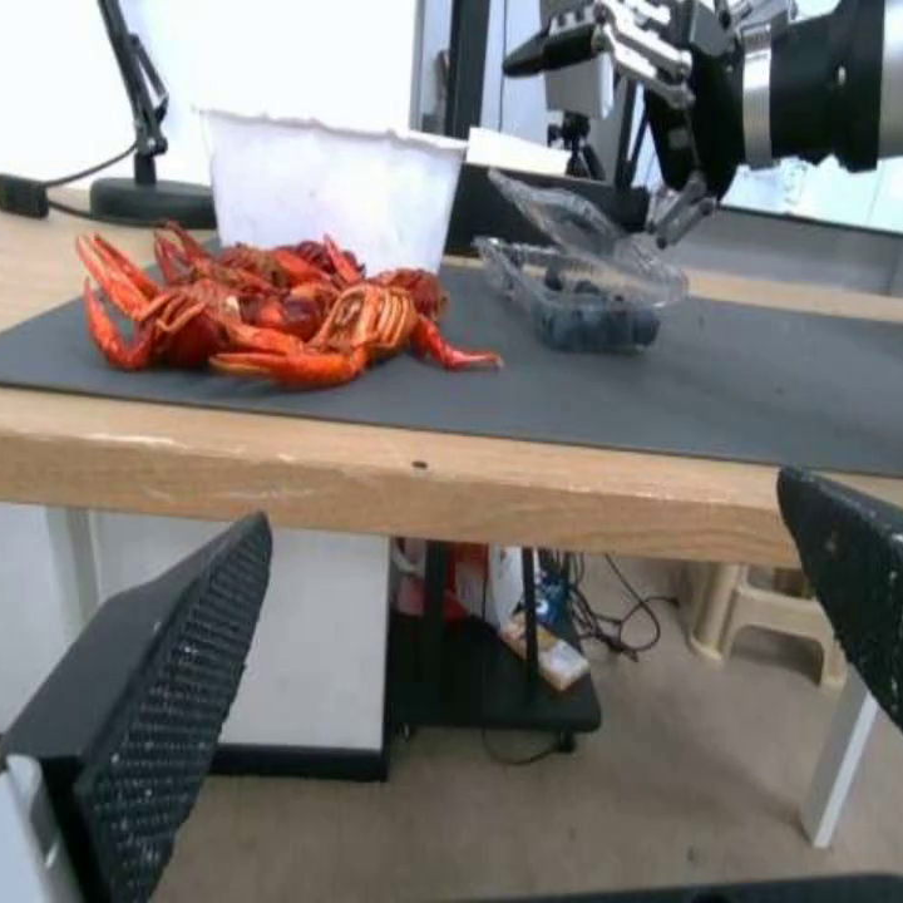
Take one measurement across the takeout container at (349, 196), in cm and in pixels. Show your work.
Actual span ≈ 18.7 cm
Edge pixels: (213, 179), (450, 209)
Span in the image = sqrt((450 - 213)^2 + (209 - 179)^2) = 239 px
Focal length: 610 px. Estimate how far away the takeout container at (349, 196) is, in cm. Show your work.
Depth = focal length * actual span / span in the image = 610 * 18.7 / 239 = 47.7 cm
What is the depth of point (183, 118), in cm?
79.7
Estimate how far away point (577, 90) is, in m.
1.401
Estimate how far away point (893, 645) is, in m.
0.088
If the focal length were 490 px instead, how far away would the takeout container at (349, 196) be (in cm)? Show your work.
Depth = focal length * actual span / span in the image = 490 * 18.7 / 239 = 38.3 cm
